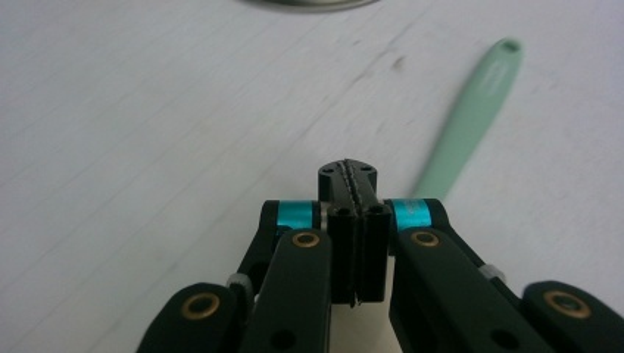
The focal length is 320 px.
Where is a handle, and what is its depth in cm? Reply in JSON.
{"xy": [473, 119], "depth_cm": 13.8}
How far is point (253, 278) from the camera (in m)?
0.070
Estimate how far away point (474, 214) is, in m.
0.119
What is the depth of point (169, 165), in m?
0.133
